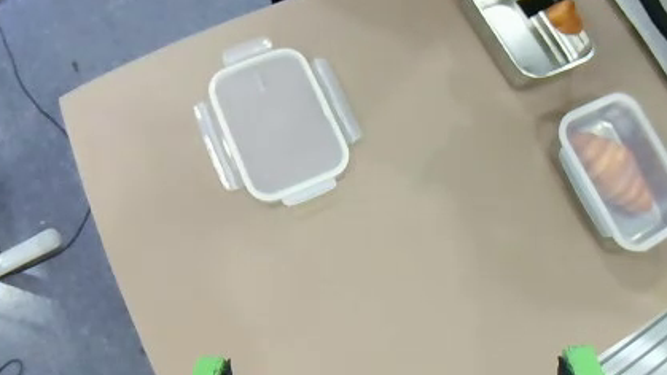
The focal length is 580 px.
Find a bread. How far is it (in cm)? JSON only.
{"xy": [610, 162], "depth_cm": 72.1}
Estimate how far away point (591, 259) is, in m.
0.700
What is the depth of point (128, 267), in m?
0.618
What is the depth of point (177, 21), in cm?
167.3
